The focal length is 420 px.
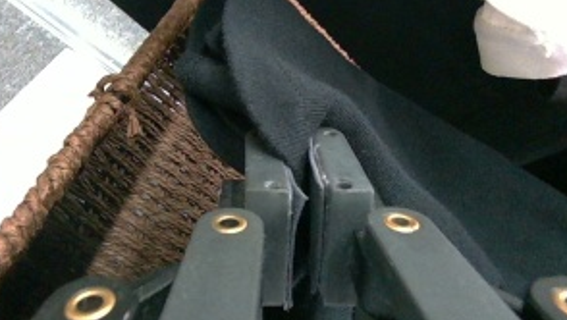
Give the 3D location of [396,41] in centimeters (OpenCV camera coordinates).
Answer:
(27.1, -28.7, 101.5)

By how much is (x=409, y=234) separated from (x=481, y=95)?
116.4cm

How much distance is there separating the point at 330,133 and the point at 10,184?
0.192 m

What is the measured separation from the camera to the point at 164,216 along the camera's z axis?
26.3 centimetres

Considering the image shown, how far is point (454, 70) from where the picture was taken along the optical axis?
1.058 meters

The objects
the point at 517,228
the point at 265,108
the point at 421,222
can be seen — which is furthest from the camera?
the point at 517,228

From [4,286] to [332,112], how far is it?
9.3cm

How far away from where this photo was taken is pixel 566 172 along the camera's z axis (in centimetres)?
125.8

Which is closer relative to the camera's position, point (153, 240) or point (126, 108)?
point (126, 108)

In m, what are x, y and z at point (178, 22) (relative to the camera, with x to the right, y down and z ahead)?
(-0.048, -0.062, 0.183)

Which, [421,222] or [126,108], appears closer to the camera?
[421,222]

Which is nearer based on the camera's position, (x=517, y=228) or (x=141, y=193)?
(x=517, y=228)

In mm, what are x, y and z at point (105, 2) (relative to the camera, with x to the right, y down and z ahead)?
(-504, -444, 1126)

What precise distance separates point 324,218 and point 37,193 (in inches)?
3.07

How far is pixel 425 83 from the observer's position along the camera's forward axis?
43.59 inches

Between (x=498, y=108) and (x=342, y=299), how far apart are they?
120.5 cm

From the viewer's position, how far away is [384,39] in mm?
1016

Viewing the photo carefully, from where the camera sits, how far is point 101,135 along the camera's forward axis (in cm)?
13.1

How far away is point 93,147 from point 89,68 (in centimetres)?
18.2

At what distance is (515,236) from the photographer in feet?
0.618

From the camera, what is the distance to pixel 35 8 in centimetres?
98.3

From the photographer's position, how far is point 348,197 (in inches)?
3.12

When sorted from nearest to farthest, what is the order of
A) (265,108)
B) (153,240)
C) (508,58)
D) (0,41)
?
(265,108), (508,58), (153,240), (0,41)
